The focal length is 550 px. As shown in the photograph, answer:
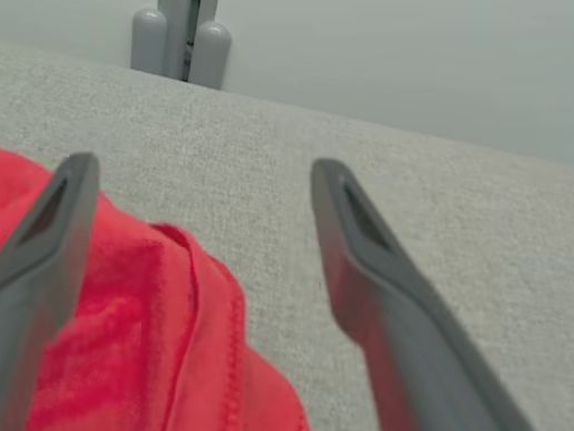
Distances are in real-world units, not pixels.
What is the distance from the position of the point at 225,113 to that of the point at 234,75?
1.070ft

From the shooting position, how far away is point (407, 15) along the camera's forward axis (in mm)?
539

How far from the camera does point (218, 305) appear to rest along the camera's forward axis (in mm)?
132

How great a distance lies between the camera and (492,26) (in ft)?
1.77

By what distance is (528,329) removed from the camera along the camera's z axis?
24.5 centimetres

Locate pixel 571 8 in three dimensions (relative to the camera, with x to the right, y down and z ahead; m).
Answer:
(0.262, -0.192, 0.520)

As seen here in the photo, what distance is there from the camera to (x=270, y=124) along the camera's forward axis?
308mm

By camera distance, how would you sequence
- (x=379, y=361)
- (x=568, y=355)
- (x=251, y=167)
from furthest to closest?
(x=251, y=167), (x=568, y=355), (x=379, y=361)

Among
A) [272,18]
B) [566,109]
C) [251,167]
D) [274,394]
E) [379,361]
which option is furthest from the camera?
[566,109]

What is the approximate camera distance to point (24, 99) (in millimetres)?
266

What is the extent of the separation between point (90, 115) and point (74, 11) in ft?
1.19

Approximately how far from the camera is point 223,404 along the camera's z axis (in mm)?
120

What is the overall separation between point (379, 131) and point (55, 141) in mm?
188

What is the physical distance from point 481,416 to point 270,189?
203 millimetres

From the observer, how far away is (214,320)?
130 millimetres

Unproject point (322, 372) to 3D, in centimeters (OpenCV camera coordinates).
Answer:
(1.2, 5.5, 20.7)

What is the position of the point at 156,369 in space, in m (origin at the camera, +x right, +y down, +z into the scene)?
(-0.029, 0.034, 0.124)

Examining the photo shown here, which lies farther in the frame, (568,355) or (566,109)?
(566,109)

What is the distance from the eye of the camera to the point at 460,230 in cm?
27.8

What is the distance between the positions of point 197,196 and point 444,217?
0.399 ft

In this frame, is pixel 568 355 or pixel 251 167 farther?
pixel 251 167

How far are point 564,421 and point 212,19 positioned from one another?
474 millimetres

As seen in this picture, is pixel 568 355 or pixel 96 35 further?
pixel 96 35
